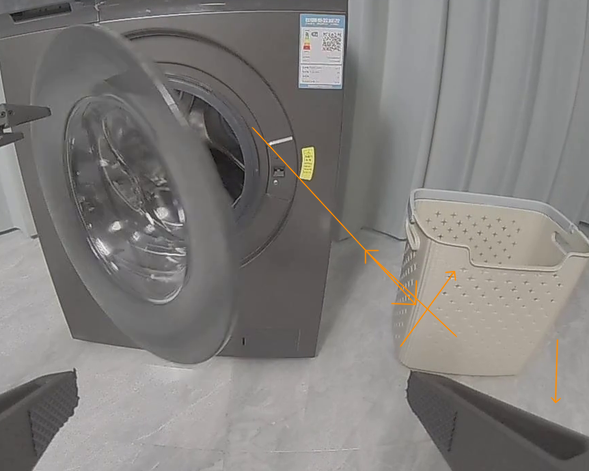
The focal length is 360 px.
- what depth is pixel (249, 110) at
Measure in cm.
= 53.1
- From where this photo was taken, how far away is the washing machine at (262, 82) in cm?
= 50.6
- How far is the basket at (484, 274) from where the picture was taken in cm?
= 66.0
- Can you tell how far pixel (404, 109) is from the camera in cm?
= 111.5
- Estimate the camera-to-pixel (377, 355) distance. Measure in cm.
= 85.5
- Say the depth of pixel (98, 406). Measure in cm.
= 64.9
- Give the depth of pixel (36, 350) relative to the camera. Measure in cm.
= 73.8
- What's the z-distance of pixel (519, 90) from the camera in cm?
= 107.6
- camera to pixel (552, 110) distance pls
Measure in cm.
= 112.5
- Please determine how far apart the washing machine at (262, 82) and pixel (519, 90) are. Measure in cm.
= 104.2
